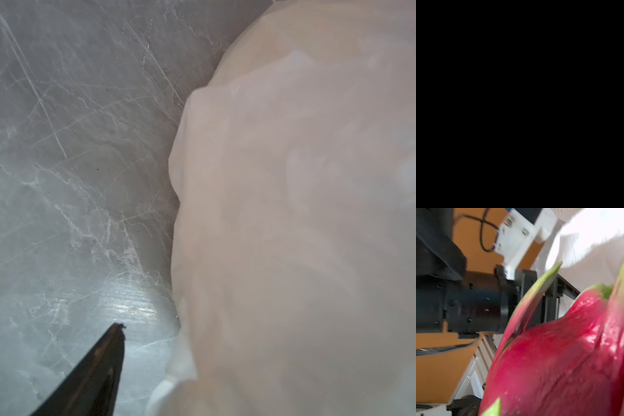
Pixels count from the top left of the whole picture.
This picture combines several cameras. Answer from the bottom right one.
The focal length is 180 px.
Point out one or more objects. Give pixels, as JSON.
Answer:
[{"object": "pink-red dragon fruit", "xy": [559, 372]}]

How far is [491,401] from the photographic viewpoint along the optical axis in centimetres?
7.3

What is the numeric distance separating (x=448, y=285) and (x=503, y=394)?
117mm

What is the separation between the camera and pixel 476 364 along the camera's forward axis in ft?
2.210

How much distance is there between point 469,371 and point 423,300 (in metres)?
0.584

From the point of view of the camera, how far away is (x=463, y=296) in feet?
0.548

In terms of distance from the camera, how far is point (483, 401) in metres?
0.078

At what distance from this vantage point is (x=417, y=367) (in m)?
0.658

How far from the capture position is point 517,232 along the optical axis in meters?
0.198

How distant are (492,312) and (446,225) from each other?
73mm

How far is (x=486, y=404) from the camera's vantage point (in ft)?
0.244

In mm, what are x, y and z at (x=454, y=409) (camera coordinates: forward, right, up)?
(371, -113, -163)

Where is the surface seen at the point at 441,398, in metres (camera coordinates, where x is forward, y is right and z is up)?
(0.737, -0.265, -0.285)

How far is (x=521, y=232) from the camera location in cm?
19.7

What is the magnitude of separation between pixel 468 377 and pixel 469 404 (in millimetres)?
318
